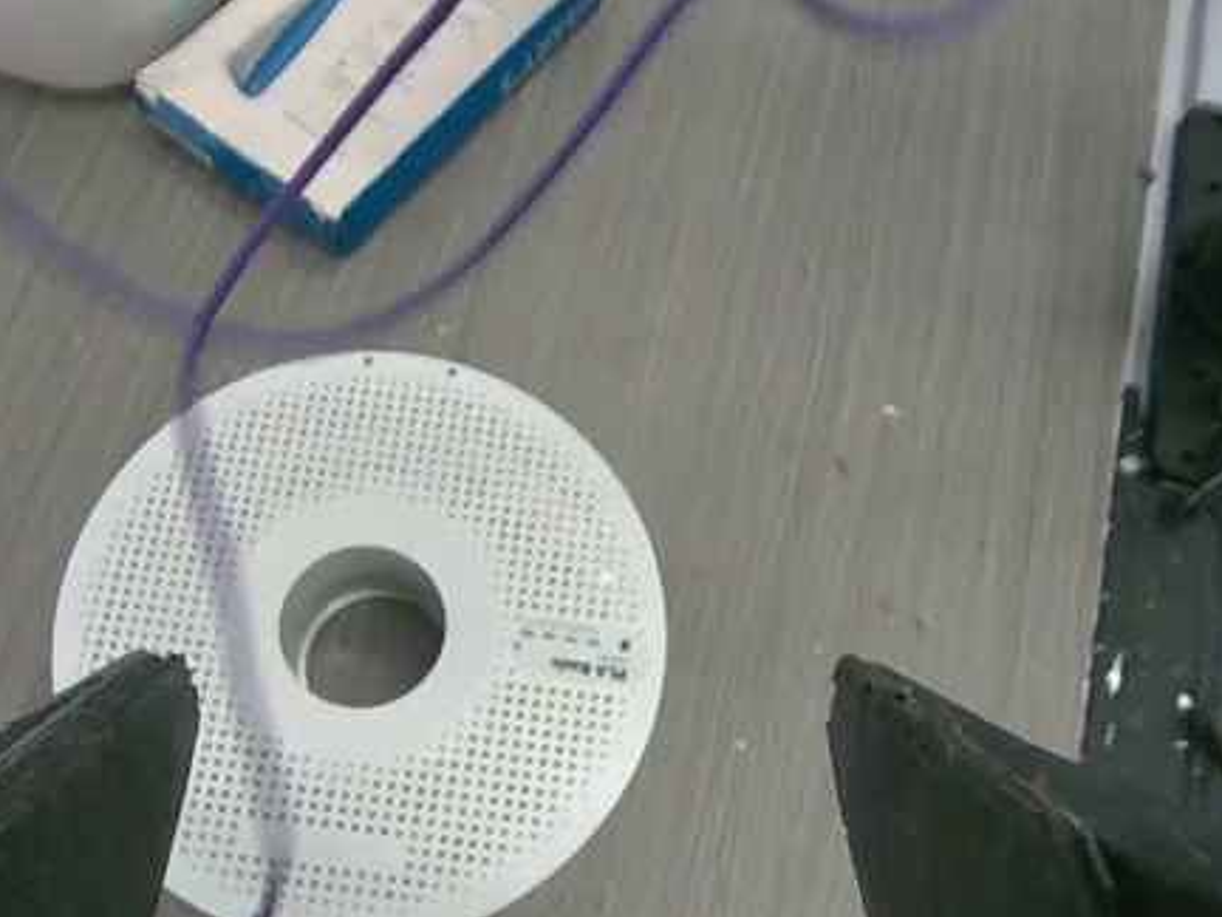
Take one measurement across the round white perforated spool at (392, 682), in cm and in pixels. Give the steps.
Real span ≈ 19.7 cm
Endpoints: (230, 389), (514, 901)
Span in pixels = sqrt((514 - 230)^2 + (901 - 389)^2) = 585 px
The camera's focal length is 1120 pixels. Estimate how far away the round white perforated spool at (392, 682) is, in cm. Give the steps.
Depth = focal length * real span / span in pixels = 1120 * 19.7 / 585 = 37.7 cm
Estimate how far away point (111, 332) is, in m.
0.468
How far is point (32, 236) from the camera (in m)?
0.481
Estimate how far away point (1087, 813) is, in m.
0.090
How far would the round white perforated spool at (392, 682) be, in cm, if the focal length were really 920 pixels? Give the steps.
Depth = focal length * real span / span in pixels = 920 * 19.7 / 585 = 31.0 cm
